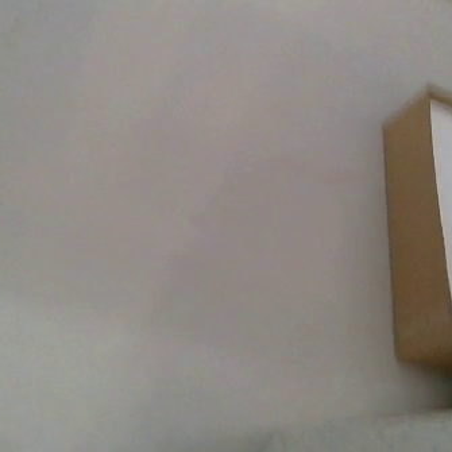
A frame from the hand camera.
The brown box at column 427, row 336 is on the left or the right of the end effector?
right
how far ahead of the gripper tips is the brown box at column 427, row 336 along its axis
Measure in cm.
20.2cm
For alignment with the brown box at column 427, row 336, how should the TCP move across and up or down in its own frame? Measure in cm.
14.6cm to the right, then 15.2cm down
